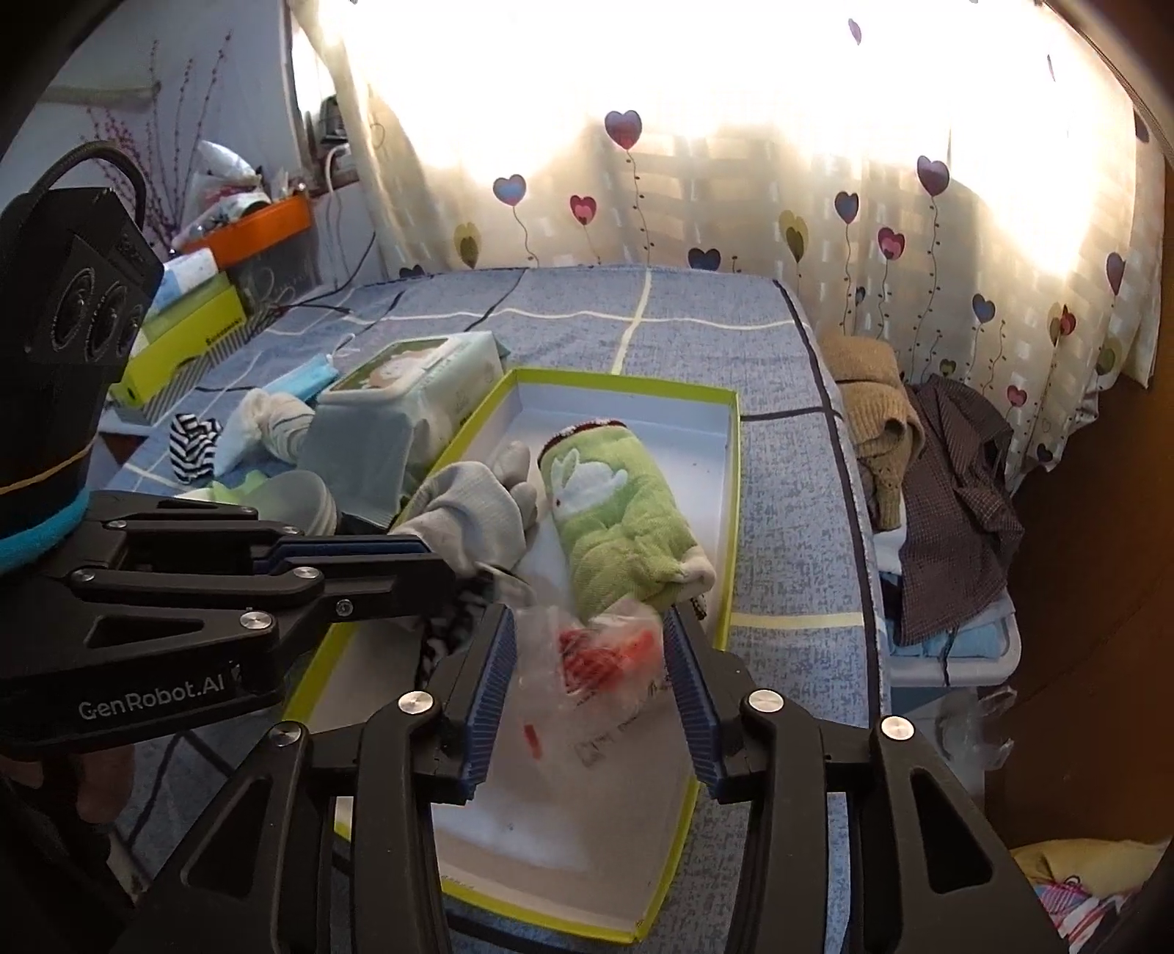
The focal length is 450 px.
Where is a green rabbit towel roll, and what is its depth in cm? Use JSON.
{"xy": [625, 534], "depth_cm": 19.0}
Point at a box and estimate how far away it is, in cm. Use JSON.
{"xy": [572, 859], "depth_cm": 12.5}
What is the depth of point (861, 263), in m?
0.495
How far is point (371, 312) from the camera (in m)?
0.521
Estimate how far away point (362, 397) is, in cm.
22.0
